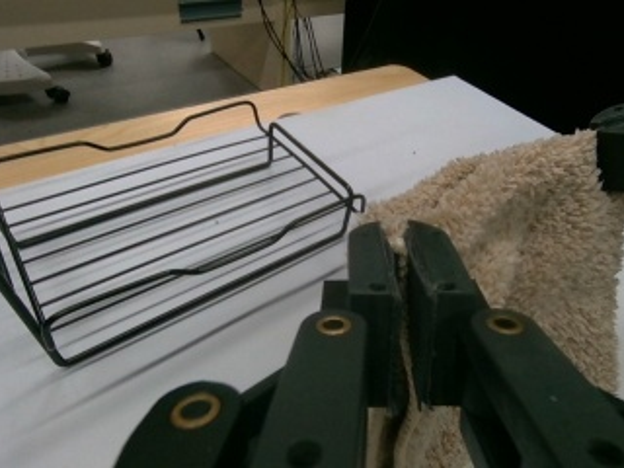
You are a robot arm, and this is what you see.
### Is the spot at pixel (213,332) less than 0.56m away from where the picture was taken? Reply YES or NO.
YES.

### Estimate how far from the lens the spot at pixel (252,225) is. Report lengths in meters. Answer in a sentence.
In camera coordinates, the spot at pixel (252,225) has a depth of 0.332m.

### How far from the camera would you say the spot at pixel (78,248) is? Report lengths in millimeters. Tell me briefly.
The spot at pixel (78,248) is at a depth of 303mm.

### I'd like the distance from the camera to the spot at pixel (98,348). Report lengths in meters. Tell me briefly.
The depth of the spot at pixel (98,348) is 0.248m.

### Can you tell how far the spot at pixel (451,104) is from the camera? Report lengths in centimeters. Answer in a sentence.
Along the camera's viewing axis, the spot at pixel (451,104) is 51.9cm out.

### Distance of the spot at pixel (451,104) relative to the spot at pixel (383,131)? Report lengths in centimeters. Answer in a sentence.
A straight line from the spot at pixel (383,131) to the spot at pixel (451,104) would be 12.8cm long.

